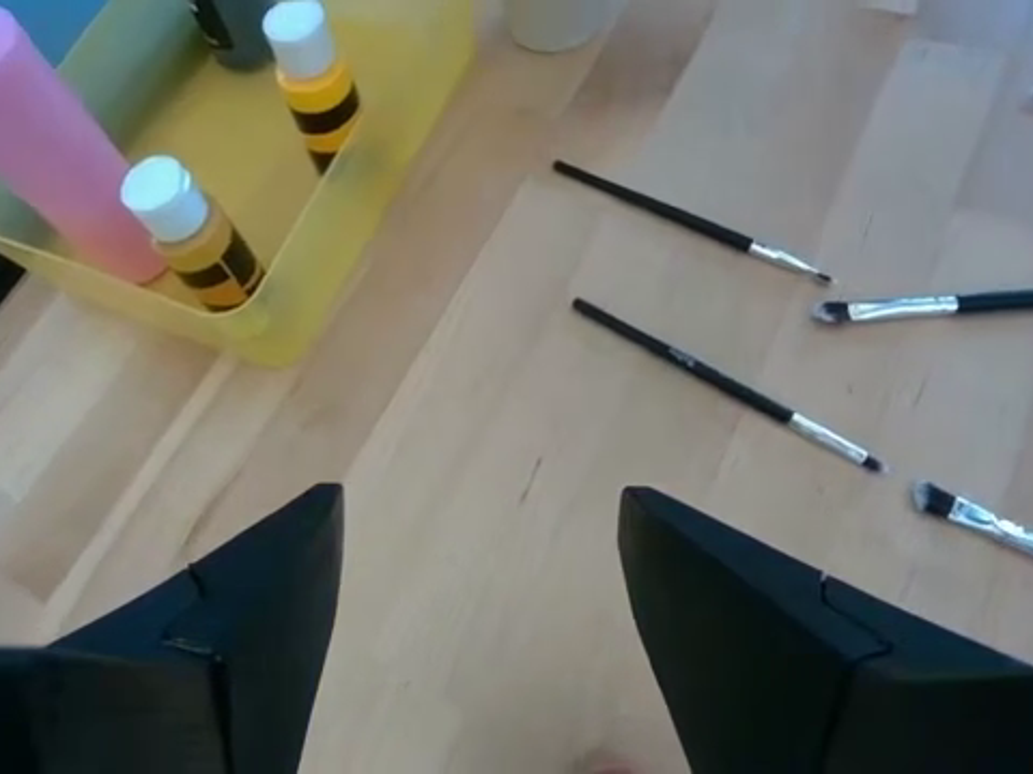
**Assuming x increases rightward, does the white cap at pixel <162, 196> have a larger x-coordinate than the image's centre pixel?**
no

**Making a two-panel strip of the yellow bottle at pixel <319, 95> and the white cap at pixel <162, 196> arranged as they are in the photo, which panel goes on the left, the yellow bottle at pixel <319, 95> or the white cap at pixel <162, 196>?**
the white cap

